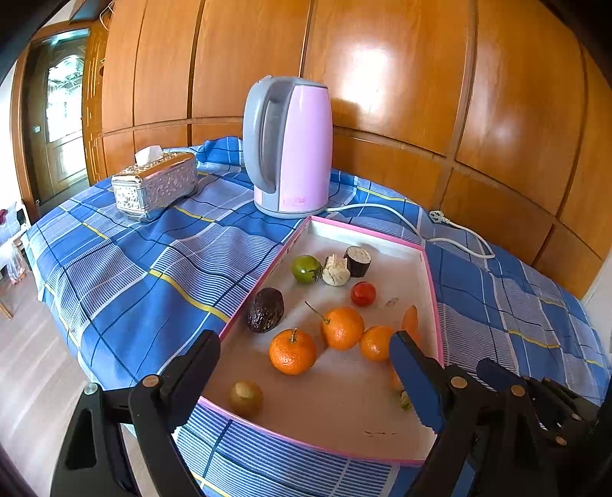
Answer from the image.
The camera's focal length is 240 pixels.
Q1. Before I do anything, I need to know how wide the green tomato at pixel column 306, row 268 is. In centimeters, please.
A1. Roughly 3.4 centimeters.

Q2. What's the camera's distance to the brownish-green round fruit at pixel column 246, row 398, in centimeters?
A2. Roughly 14.0 centimeters.

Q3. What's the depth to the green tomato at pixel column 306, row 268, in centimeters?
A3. Roughly 25.6 centimeters.

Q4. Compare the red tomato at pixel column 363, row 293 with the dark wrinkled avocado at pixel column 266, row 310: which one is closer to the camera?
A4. The dark wrinkled avocado.

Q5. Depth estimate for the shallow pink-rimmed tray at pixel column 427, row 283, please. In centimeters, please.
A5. Roughly 26.4 centimeters.

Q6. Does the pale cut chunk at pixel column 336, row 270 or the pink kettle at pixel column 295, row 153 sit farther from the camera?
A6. The pink kettle.

